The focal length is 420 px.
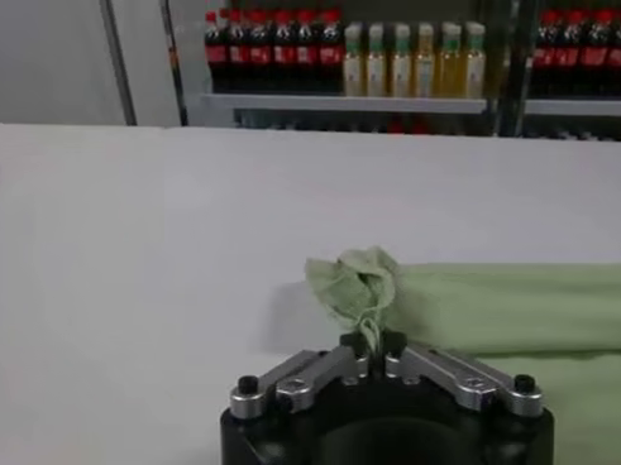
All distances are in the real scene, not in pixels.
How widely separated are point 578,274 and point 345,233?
181 mm

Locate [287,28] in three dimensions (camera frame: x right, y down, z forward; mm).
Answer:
(-65, -607, 1258)

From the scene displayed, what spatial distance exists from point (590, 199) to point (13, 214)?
0.566m

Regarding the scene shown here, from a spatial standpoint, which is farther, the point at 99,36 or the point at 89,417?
the point at 99,36

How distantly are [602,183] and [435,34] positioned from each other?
96.0 centimetres

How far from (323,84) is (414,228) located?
104.7 cm

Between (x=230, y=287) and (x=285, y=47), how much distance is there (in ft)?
3.729

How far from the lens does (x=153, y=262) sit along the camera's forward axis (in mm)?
333

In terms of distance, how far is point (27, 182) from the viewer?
491 millimetres

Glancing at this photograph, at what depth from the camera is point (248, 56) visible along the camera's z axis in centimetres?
129.8

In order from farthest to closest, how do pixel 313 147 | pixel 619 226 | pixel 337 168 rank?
pixel 313 147
pixel 337 168
pixel 619 226

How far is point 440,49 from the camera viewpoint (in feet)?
3.980

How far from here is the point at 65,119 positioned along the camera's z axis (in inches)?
85.91

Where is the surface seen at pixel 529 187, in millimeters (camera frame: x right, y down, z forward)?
(236, -49, 431)

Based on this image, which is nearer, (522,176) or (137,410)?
(137,410)

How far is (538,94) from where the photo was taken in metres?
1.179

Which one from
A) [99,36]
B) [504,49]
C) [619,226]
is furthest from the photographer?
[99,36]

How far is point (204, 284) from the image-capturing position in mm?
303

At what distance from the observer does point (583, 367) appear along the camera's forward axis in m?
0.232

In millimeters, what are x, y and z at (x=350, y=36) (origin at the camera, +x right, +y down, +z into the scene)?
(122, -579, 1229)

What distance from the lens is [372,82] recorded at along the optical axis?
1265mm

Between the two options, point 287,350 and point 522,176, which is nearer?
point 287,350

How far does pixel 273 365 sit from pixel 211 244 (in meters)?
0.150
